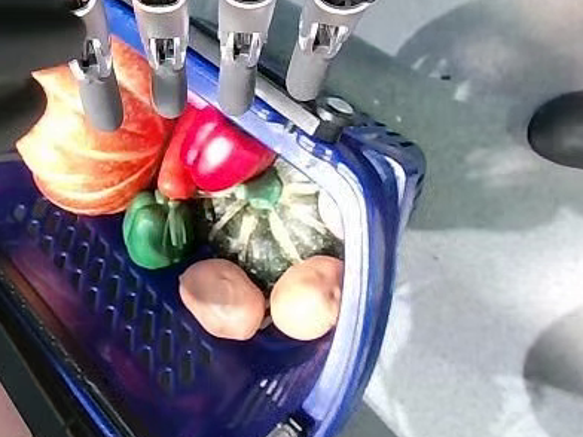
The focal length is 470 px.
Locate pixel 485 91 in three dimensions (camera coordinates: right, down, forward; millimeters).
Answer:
(194, -130, 535)

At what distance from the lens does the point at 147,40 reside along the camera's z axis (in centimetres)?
14.6

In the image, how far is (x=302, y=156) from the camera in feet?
0.770

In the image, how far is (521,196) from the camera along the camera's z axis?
54.8 centimetres

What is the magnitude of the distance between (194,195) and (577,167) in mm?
368

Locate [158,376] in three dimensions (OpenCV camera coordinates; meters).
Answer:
(-0.118, 0.142, 0.405)

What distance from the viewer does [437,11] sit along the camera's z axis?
20.98 inches

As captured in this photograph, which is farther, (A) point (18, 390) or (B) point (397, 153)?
(A) point (18, 390)

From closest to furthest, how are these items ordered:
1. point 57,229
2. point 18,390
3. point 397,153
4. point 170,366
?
point 397,153 → point 18,390 → point 170,366 → point 57,229

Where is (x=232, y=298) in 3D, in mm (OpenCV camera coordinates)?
(-56, 77, 448)

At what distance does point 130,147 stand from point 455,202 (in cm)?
36.5

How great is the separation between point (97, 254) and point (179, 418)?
0.203m

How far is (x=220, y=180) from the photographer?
418mm

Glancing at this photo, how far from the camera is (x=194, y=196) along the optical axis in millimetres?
475

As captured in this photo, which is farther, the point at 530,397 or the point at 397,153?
the point at 530,397

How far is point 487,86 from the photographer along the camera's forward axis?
0.533m

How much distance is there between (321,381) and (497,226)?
0.365 meters

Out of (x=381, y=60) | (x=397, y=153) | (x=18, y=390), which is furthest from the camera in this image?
(x=381, y=60)

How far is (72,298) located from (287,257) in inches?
8.45

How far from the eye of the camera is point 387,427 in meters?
0.676

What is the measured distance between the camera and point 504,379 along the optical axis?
60.3 cm

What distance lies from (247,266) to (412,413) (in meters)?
0.341
